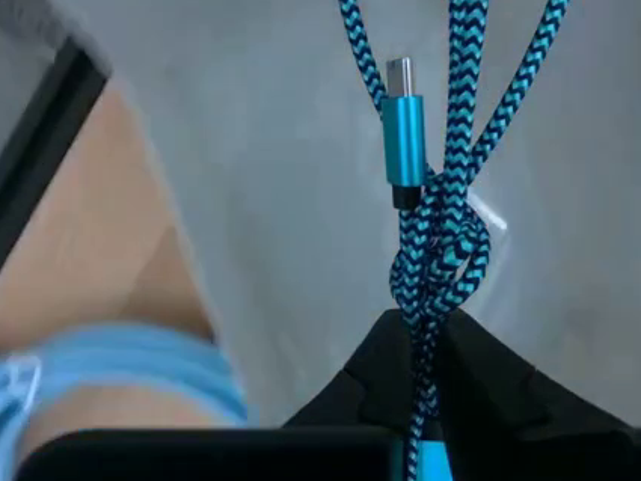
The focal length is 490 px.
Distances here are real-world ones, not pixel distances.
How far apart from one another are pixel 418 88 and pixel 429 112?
0.010 m

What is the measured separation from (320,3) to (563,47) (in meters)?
0.101

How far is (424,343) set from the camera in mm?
91

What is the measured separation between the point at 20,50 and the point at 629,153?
0.807 feet

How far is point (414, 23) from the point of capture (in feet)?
0.617

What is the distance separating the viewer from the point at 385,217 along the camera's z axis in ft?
0.638

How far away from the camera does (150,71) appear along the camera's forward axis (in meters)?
0.181

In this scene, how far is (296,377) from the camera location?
19.5 centimetres

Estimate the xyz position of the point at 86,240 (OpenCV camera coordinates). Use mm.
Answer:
(-88, 0, 194)

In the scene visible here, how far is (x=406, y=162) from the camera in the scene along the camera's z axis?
3.69 inches

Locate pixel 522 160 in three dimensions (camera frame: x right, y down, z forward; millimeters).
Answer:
(85, -33, 196)

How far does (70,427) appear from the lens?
0.655 feet

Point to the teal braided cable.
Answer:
[457, 159]

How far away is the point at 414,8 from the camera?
0.187 metres

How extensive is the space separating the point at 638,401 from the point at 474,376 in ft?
0.628
